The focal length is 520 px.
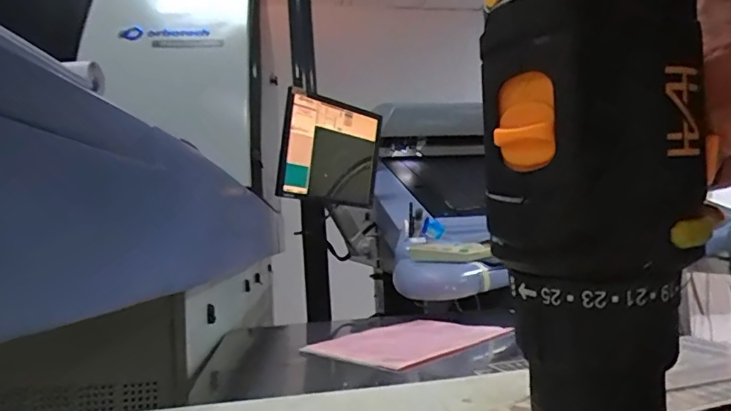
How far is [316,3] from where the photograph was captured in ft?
8.251

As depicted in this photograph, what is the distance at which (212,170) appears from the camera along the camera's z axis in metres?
1.108

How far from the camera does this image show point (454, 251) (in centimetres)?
116.7

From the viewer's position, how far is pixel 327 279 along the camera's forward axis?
2208 mm

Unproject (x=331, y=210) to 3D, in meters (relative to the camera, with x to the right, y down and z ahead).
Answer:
(-0.101, 0.014, 1.546)

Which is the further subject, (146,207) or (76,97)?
(146,207)

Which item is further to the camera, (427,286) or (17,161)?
(427,286)

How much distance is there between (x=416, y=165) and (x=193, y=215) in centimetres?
128.8

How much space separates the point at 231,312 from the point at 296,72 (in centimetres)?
129.3

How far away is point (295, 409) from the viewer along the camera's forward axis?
13.03 inches

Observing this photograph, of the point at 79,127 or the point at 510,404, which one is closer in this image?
the point at 510,404

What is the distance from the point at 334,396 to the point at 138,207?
58.3 cm

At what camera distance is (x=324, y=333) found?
4.730ft

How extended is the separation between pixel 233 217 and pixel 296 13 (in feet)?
4.775

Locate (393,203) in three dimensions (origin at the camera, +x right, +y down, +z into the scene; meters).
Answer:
(0.093, -0.006, 1.713)

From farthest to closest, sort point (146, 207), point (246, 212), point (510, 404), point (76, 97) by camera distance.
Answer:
point (246, 212)
point (146, 207)
point (76, 97)
point (510, 404)

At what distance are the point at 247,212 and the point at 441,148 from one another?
3.515 feet

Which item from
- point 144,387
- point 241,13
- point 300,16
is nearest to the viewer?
point 144,387

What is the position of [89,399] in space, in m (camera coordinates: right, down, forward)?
(-0.368, 0.259, 0.689)

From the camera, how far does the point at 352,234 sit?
1682 mm

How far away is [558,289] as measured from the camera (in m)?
0.137

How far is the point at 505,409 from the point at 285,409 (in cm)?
13.9

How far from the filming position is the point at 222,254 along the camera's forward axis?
4.091 feet
